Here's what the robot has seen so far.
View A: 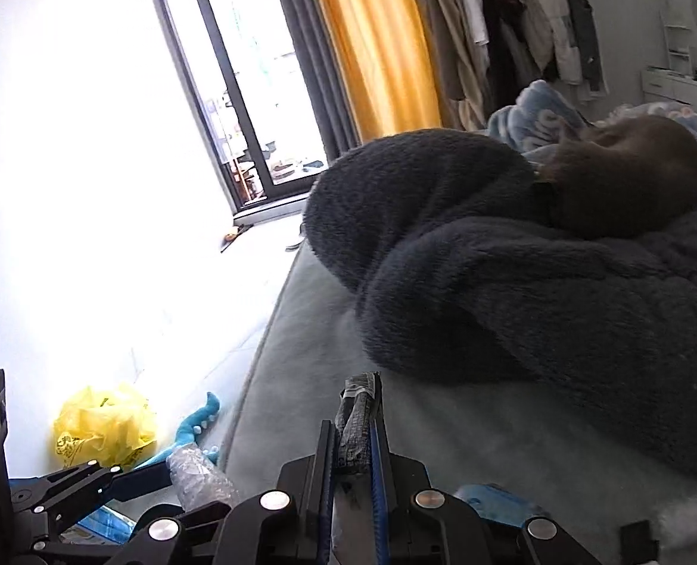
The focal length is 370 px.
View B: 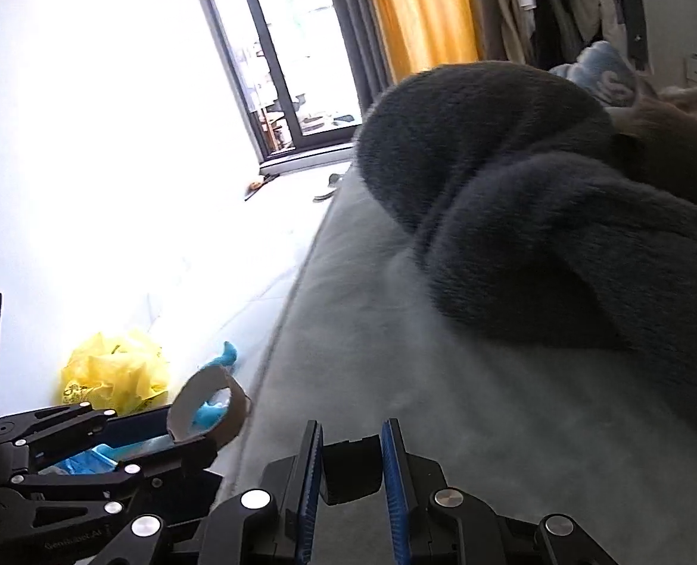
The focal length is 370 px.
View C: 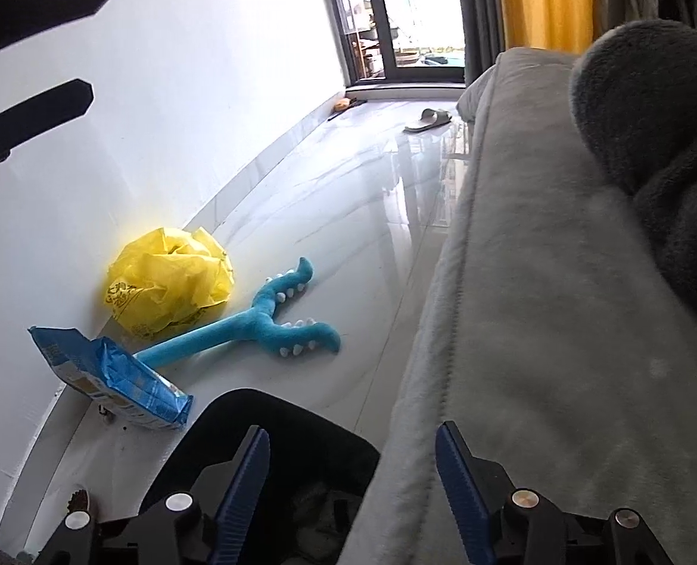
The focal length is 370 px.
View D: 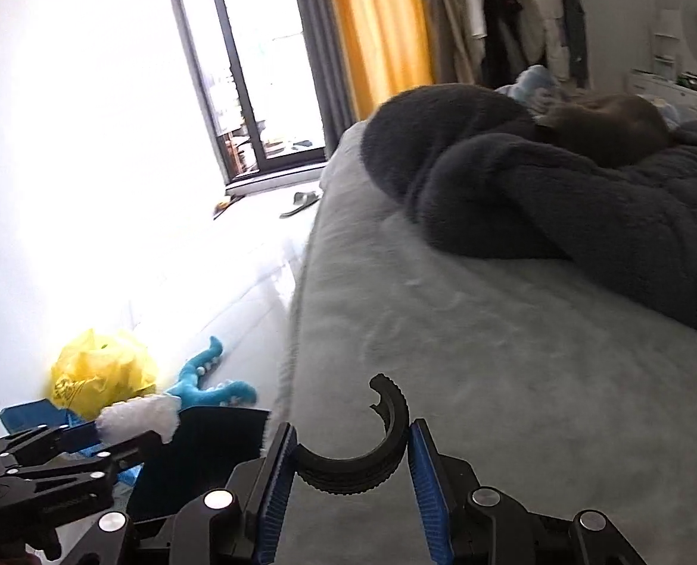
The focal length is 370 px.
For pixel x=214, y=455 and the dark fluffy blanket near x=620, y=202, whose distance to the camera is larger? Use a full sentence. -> Comparing the dark fluffy blanket near x=620, y=202 and pixel x=214, y=455, the more distant object is pixel x=214, y=455.
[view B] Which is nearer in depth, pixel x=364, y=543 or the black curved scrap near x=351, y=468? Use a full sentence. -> For pixel x=364, y=543 versus the black curved scrap near x=351, y=468, closer to the camera is the black curved scrap near x=351, y=468.
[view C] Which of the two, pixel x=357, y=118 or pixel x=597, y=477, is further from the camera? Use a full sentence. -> Between pixel x=357, y=118 and pixel x=597, y=477, the object deeper in the scene is pixel x=357, y=118.
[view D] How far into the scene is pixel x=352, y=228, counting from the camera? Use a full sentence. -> The z-distance from the camera to pixel x=352, y=228 is 0.470 m.
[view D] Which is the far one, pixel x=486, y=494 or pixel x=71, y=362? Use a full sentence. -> Looking at pixel x=486, y=494 and pixel x=71, y=362, the one further back is pixel x=71, y=362.
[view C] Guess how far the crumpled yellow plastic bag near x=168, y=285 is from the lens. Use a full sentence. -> Seen from the camera, the crumpled yellow plastic bag near x=168, y=285 lies at a depth of 0.800 m.
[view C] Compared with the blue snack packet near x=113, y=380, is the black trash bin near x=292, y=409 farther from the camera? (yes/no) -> No
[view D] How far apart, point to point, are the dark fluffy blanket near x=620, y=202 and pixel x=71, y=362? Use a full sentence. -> The real-world distance between the dark fluffy blanket near x=620, y=202 and pixel x=71, y=362 is approximately 1.207 m.
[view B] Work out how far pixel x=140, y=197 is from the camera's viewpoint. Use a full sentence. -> Pixel x=140, y=197 lies at roughly 1.213 m from the camera.
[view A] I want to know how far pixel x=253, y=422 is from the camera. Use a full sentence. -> Pixel x=253, y=422 is at a depth of 0.295 m.
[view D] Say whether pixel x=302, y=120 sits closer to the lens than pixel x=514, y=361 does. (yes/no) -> No
